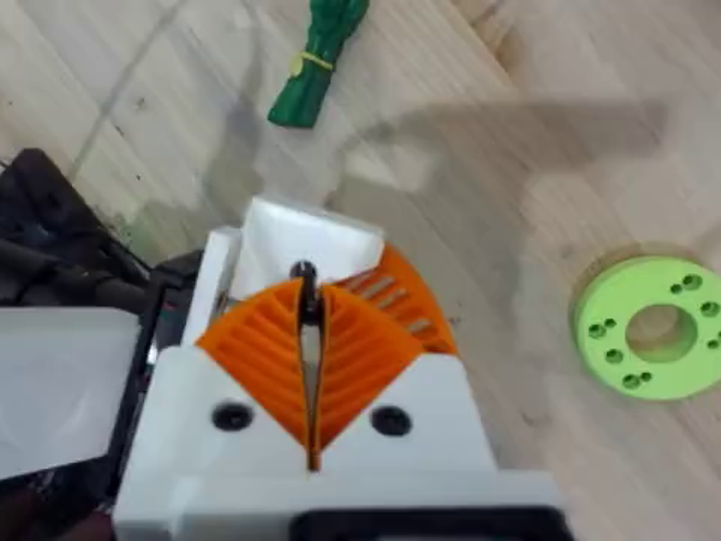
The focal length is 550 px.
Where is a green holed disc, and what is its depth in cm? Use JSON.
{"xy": [660, 370], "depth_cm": 33.1}
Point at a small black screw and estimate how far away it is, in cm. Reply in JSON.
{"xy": [389, 418], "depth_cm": 12.0}
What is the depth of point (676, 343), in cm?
33.6
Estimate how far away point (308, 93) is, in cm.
35.2
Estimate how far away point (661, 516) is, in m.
0.37
